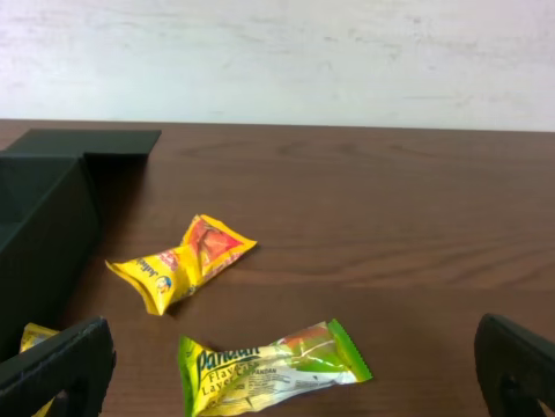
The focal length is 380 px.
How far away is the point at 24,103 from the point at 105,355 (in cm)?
67.3

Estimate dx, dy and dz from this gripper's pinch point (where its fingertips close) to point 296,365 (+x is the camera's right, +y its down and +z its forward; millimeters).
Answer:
(10, 68, 150)

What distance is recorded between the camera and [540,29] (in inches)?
20.57

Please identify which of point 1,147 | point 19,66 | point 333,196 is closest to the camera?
point 333,196

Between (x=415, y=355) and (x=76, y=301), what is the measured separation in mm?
270

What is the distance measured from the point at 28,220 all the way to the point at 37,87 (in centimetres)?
44.5

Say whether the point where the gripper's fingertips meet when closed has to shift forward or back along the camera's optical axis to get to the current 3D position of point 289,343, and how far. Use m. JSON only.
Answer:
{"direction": "forward", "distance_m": 0.165}

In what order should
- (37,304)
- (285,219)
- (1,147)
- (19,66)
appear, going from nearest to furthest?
1. (37,304)
2. (285,219)
3. (1,147)
4. (19,66)

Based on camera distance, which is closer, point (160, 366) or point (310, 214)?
point (160, 366)

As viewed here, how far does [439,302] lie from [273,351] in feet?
0.494

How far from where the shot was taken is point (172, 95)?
1.969 ft

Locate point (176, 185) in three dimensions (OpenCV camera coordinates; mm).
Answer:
(-121, -27, 454)

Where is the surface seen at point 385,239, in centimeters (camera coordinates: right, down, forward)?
(11.0, 3.1, 37.8)

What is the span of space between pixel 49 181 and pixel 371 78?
17.91 inches

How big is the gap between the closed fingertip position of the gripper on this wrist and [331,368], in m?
0.167

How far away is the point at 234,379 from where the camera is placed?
22.6 cm

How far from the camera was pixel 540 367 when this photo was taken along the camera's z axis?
68 millimetres

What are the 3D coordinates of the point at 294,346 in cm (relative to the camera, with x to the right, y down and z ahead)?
(1.2, 9.4, 25.6)

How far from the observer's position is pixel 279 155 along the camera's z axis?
0.518 m

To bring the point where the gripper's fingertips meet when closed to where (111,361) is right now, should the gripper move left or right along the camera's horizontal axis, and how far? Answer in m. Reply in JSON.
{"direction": "left", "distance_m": 0.046}

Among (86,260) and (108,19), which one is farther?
(108,19)

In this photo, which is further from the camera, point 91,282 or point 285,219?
point 285,219

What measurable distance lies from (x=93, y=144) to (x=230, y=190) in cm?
23.2

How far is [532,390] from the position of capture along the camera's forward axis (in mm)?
70

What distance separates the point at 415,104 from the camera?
0.592 m

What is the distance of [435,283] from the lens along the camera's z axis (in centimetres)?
32.9

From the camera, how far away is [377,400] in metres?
0.244
